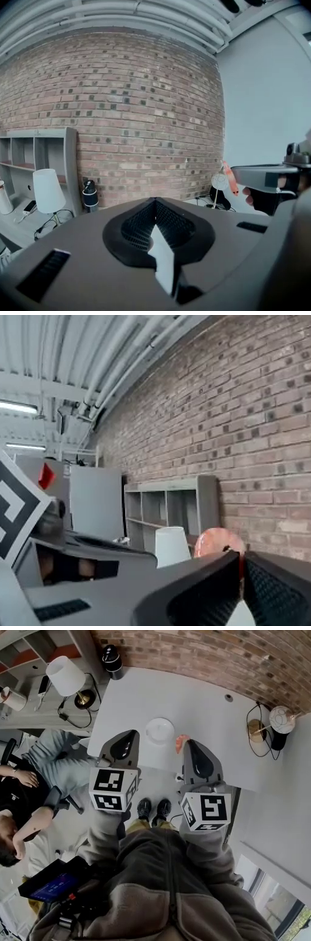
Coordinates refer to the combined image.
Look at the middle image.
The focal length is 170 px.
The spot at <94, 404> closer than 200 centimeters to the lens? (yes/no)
No

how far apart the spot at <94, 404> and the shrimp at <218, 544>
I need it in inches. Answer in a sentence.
The spot at <94, 404> and the shrimp at <218, 544> are 117.2 inches apart.

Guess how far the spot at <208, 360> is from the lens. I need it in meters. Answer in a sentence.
The spot at <208, 360> is at a depth of 0.941 meters.

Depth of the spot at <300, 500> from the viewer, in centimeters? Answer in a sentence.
The spot at <300, 500> sits 44.0 centimeters from the camera.

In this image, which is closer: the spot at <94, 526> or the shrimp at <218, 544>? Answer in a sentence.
Of the spot at <94, 526> and the shrimp at <218, 544>, nearest the camera position is the shrimp at <218, 544>.

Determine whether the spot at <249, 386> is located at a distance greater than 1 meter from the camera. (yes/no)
No

